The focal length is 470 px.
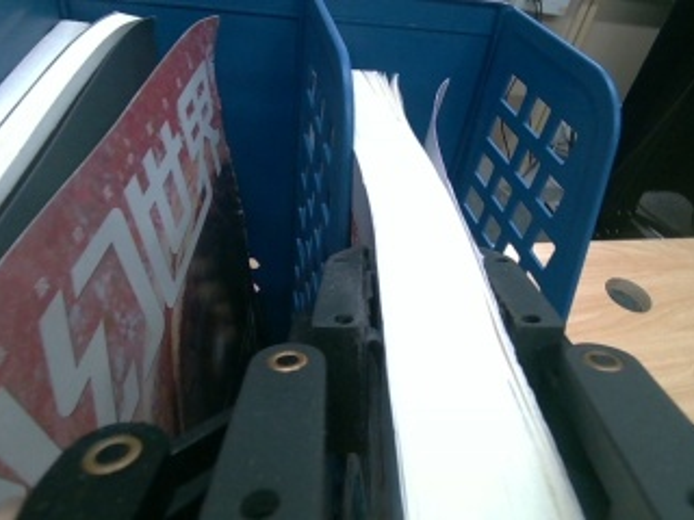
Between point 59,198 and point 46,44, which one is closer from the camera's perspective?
point 59,198

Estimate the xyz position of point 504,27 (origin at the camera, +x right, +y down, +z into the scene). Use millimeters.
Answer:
(64, -96, 189)

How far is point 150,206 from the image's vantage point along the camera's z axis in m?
0.12

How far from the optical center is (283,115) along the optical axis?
0.20 metres

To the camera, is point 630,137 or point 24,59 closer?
point 24,59

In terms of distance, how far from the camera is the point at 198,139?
0.516 feet

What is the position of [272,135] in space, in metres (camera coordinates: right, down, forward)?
(-0.032, -0.053, 0.203)

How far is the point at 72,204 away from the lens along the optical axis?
8.5 centimetres

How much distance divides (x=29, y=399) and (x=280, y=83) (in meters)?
0.15

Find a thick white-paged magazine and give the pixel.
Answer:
(441, 326)

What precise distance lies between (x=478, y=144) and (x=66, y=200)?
0.576 feet

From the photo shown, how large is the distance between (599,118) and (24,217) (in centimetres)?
15.2

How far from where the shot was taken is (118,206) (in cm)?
10.2

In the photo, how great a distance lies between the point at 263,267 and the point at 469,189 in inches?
4.56

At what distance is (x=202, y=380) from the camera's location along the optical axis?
0.16 meters

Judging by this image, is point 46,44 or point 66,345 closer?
point 66,345

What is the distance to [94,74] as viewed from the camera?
120 millimetres

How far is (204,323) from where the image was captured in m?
0.16
